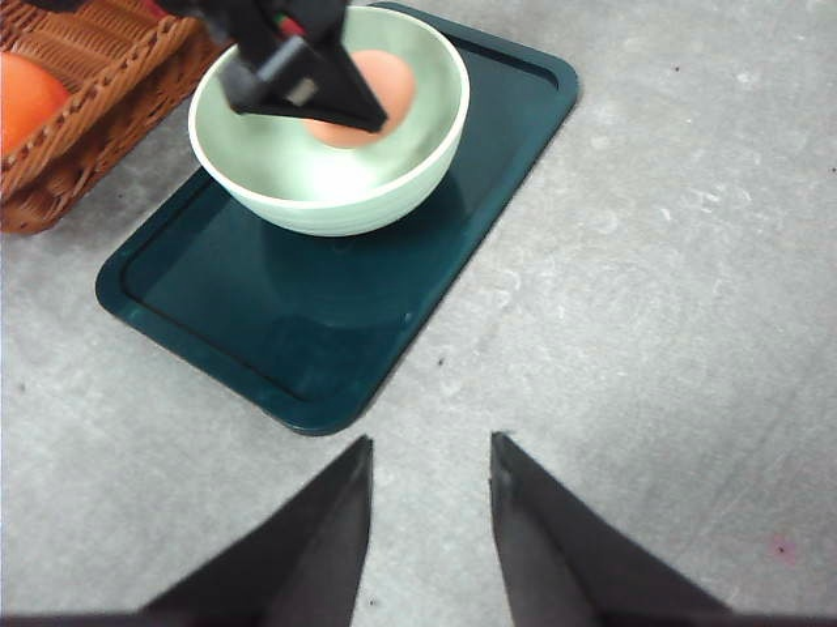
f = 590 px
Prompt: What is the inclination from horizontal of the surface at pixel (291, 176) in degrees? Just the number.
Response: 29

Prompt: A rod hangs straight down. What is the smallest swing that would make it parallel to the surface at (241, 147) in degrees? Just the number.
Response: 24

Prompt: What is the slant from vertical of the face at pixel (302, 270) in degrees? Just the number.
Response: 89

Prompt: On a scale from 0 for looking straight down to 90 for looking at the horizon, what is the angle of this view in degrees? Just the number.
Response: 28

